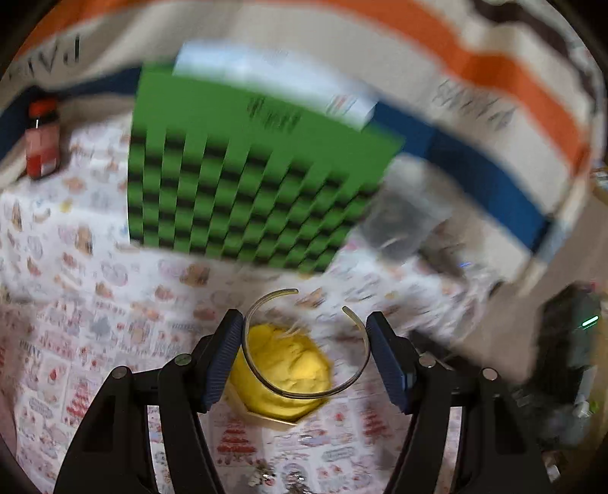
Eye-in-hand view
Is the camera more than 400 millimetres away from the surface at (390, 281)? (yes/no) no
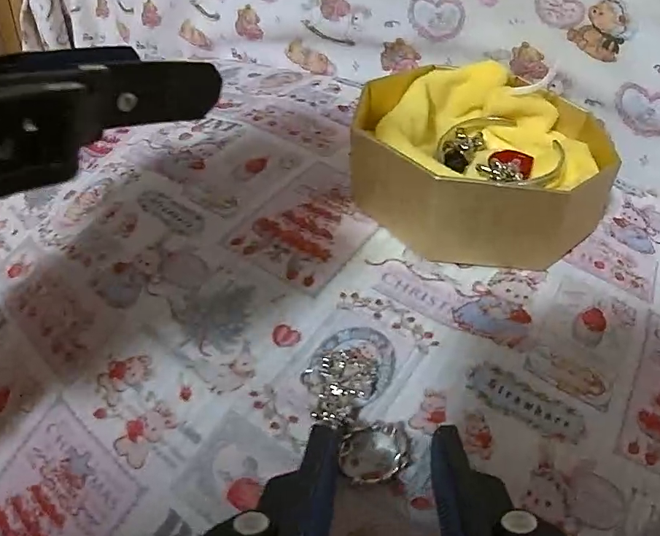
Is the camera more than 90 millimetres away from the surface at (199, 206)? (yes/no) yes
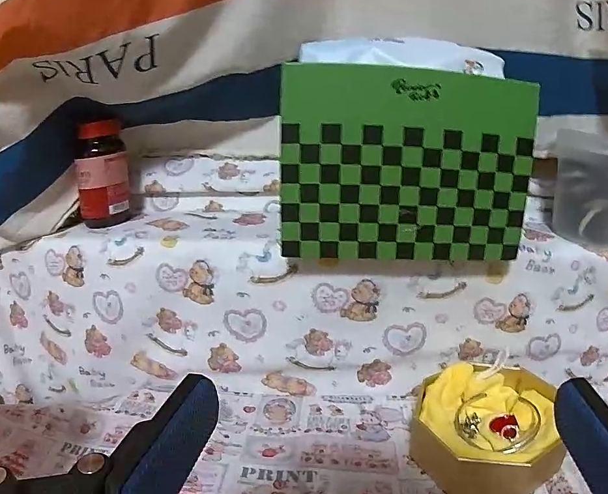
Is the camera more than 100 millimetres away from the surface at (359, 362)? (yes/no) yes
